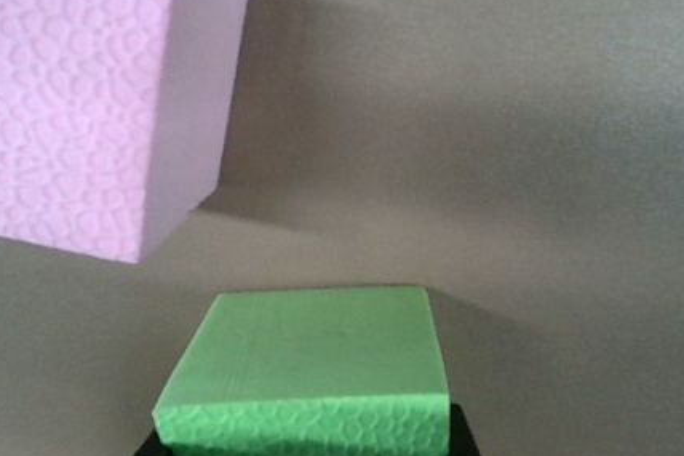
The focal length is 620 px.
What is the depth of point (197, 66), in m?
0.13
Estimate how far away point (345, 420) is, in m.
0.12
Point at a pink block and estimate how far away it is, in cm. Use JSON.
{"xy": [40, 40], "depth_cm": 10.3}
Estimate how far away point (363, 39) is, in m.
0.16
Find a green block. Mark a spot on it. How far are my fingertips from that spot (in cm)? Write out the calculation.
Where the fingertips would meet: pixel (317, 449), depth ≈ 16.4 cm
Green block: pixel (299, 415), depth ≈ 12.1 cm
Forward = object depth - fingertip depth = 12.1 - 16.4 = -4.3 cm
Right of the fingertips ≈ -0.1 cm
Down from the fingertips ≈ -2.3 cm
Total distance = sqrt(forward^2 + right^2 + down^2) = sqrt((-4.3)^2 + (-0.1)^2 + (-2.3)^2) = 4.9 cm
